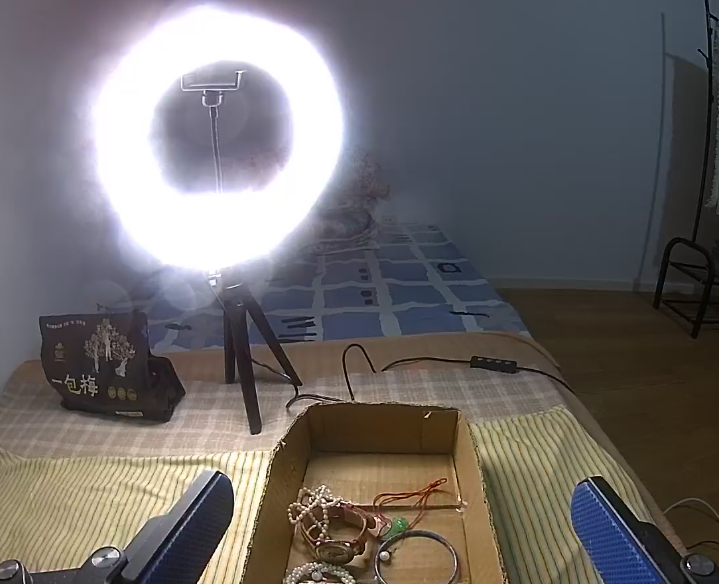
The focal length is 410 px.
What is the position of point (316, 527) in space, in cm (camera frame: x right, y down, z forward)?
(-4.1, 20.1, 30.9)

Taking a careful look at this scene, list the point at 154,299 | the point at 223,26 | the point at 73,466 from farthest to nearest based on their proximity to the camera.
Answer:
the point at 154,299 > the point at 73,466 > the point at 223,26

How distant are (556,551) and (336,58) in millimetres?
1712

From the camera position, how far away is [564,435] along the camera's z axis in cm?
40.3

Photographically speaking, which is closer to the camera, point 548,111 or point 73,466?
point 73,466

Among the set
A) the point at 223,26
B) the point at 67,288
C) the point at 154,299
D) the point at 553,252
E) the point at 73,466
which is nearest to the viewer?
the point at 223,26

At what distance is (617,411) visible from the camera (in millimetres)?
944

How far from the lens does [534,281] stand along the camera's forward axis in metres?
1.83

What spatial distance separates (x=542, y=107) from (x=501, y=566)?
1.80m

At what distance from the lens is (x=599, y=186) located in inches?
65.14

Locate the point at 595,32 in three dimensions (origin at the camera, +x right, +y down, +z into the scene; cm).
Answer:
(102.7, -127.1, 137.8)

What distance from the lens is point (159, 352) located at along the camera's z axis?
2.230 ft

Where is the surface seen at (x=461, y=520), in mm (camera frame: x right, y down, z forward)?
(90, 202, 315)

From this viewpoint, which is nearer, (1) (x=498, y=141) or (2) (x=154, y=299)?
(2) (x=154, y=299)

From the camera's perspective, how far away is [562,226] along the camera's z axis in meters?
1.73

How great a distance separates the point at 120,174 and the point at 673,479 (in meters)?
1.18

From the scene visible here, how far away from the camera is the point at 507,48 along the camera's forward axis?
144.4 cm

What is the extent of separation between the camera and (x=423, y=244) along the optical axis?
133.4cm

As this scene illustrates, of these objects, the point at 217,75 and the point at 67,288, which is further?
the point at 67,288

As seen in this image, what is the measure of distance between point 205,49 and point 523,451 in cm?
54.6

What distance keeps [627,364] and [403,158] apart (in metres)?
1.17

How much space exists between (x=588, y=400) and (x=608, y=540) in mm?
1138

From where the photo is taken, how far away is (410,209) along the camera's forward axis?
1.70 meters
